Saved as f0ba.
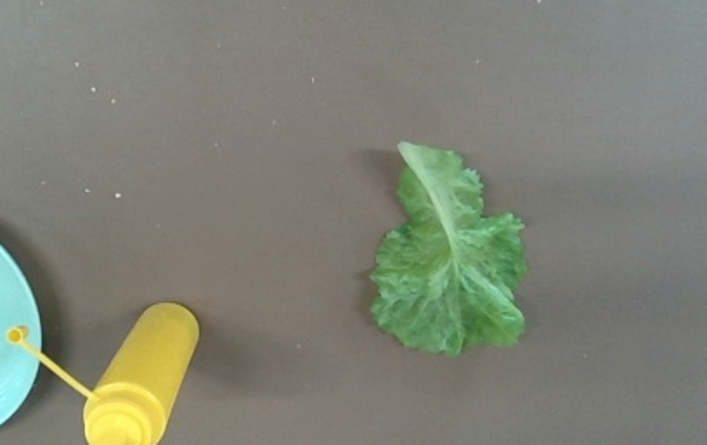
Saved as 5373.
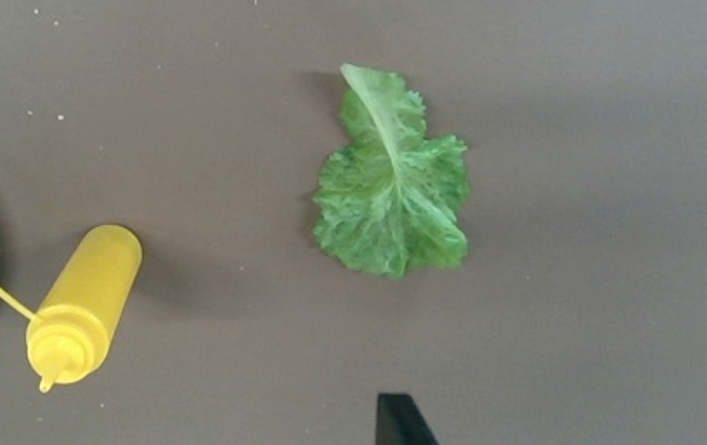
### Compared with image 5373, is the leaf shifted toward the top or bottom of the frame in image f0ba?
Bottom

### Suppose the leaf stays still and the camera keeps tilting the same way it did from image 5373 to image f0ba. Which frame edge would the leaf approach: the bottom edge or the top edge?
The bottom edge

